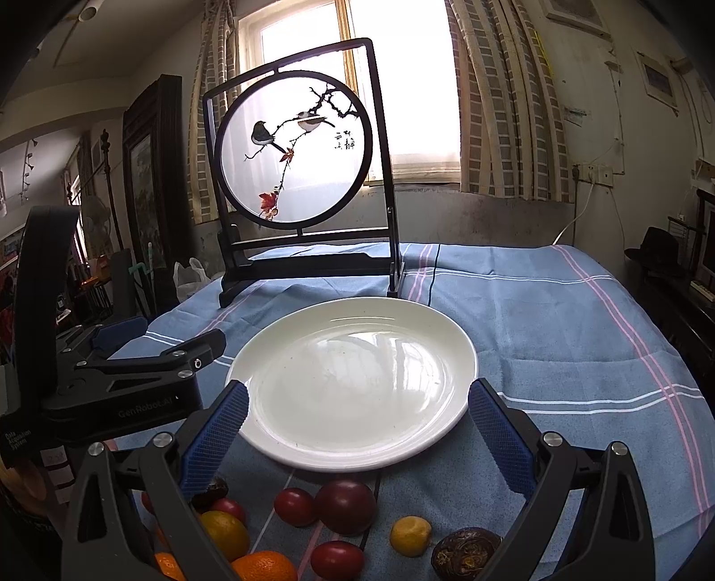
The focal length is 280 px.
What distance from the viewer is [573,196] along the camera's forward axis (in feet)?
2.259

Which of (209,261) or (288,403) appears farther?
(209,261)

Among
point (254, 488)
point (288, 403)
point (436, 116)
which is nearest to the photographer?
point (254, 488)

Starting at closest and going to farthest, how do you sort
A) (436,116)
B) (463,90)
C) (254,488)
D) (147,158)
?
(254,488), (463,90), (436,116), (147,158)

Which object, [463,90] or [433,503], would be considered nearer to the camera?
[433,503]

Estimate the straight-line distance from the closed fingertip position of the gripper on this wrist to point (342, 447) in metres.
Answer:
0.112

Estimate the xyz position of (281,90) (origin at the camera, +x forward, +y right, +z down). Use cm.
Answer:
(35.7, -13.5, -37.3)

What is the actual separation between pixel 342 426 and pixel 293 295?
1.029 ft

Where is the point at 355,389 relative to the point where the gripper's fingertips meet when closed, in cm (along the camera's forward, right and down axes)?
(13.8, -0.4, 4.9)

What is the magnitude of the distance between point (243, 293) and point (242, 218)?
96.2 cm

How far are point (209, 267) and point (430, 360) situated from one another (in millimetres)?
1551

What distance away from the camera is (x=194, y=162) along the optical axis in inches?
37.96

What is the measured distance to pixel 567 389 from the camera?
0.706 feet

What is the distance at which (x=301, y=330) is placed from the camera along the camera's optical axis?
35.6cm

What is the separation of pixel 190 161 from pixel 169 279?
74.4 centimetres

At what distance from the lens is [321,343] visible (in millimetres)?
345

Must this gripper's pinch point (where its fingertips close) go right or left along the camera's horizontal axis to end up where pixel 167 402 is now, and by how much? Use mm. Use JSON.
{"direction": "left", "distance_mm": 84}

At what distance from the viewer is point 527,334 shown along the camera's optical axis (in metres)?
0.310

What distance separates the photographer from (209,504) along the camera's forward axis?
14.4cm

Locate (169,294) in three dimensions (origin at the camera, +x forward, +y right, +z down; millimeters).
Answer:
(1413, -1175, -63)

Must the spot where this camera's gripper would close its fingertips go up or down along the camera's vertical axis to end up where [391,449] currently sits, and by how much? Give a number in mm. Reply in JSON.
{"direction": "down", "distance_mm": 76}

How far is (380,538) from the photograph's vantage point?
0.135 metres

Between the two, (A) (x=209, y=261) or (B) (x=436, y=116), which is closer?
(B) (x=436, y=116)

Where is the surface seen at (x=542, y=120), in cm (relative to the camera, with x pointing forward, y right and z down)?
(61.7, 62.1, -62.1)

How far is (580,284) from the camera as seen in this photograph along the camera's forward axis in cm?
38.3

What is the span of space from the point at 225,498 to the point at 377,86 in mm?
529

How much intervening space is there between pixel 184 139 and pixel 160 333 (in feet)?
4.852
